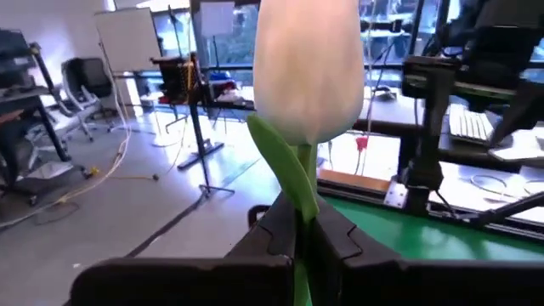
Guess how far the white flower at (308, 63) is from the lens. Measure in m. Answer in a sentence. The image puts the white flower at (308, 63) at a depth of 0.086 meters.
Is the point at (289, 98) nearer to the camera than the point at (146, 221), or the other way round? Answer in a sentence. In the depth comparison of the point at (146, 221) and the point at (289, 98), the closer one is the point at (289, 98).
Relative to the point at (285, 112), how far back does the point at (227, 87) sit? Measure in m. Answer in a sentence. Along the optical axis, the point at (227, 87) is offset behind the point at (285, 112) by 2.748 meters.
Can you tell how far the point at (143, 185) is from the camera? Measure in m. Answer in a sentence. The point at (143, 185) lies at roughly 2.728 meters from the camera.
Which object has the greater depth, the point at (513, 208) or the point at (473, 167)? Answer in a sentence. Given the point at (513, 208) and the point at (473, 167), the farther one from the lens is the point at (473, 167).
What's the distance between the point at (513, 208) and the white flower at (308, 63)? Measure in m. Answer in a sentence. In the real scene, the point at (513, 208) and the white flower at (308, 63) are separated by 0.803 meters, point to point.
